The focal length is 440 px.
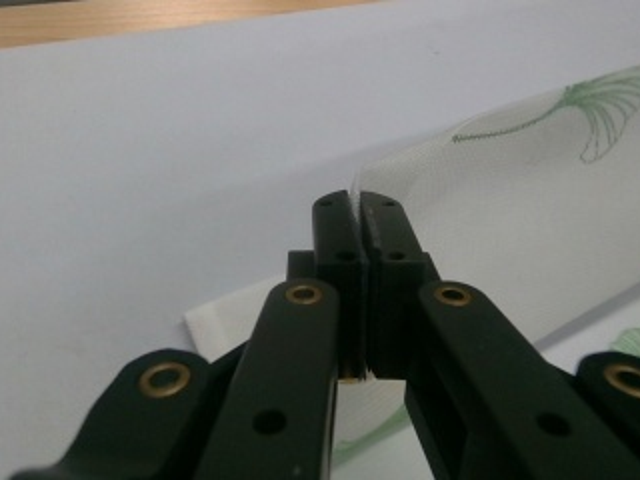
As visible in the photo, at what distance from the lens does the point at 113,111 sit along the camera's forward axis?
19.5 centimetres

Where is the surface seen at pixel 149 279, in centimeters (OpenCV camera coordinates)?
(-6.1, 1.4, 15.6)

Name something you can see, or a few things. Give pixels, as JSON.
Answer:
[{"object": "cloth", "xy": [519, 201]}]

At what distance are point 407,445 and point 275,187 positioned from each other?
0.367 feet

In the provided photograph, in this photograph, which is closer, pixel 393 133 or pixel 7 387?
pixel 7 387

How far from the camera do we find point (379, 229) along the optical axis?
0.098 m

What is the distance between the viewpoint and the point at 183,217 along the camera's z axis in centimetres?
17.2

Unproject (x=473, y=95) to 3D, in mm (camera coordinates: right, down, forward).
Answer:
(86, -82, 243)

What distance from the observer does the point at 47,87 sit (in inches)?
7.70

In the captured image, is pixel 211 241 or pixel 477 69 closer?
pixel 211 241

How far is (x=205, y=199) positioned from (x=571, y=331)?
0.158 metres

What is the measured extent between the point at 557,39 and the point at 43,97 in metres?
0.310

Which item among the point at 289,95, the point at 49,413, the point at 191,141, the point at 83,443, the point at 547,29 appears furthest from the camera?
the point at 547,29

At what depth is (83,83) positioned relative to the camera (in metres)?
0.201

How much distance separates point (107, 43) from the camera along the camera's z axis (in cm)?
21.8

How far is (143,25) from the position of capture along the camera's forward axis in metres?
0.235

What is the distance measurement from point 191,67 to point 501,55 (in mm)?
187

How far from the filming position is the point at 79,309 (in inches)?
5.76
